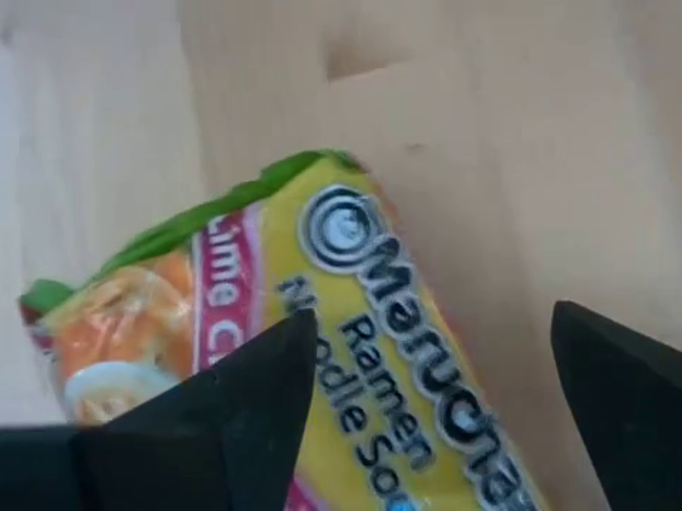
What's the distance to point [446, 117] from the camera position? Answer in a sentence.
It's about 136mm away.
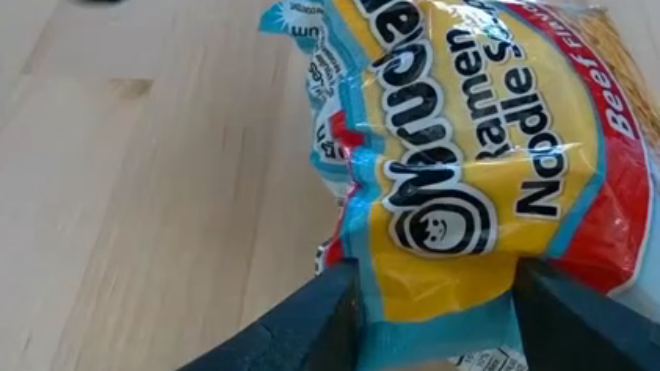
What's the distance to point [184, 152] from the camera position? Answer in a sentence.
It's about 174mm away.
